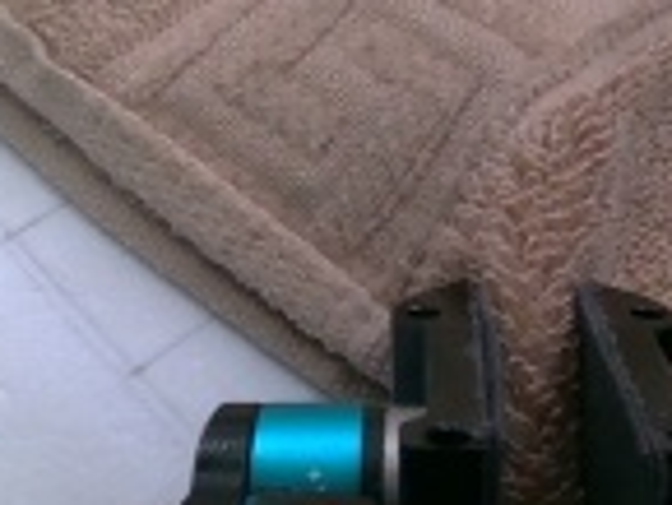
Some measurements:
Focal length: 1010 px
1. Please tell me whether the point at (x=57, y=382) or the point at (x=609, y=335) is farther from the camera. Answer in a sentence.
The point at (x=57, y=382) is the farther one.
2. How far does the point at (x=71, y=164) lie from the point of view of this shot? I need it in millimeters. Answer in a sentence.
I'd say 128 mm.
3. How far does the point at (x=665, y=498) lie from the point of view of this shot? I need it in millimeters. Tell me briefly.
Depth: 71 mm.
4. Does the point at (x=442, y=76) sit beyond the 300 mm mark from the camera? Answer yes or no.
no
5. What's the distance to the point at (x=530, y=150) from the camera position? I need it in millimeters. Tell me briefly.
About 115 mm from the camera.
